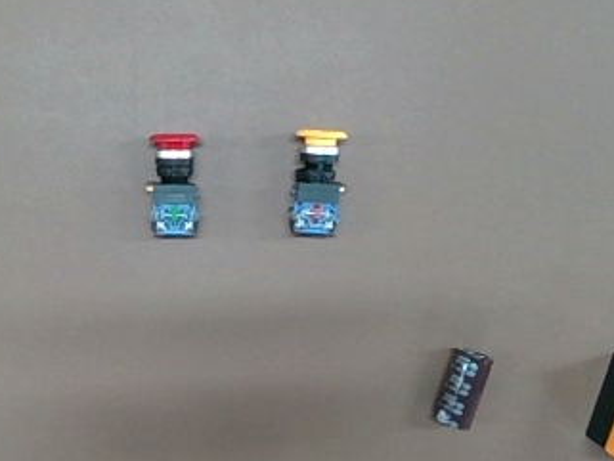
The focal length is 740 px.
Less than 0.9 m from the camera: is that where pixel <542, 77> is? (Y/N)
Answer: Y
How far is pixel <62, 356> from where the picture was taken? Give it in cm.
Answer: It's about 58.4 cm away.
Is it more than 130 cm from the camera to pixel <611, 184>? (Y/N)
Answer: N
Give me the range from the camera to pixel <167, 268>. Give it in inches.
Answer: 23.2 in, roughly.
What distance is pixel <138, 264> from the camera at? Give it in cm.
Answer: Approximately 58.7 cm.
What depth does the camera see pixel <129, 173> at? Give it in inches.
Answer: About 22.8 in.
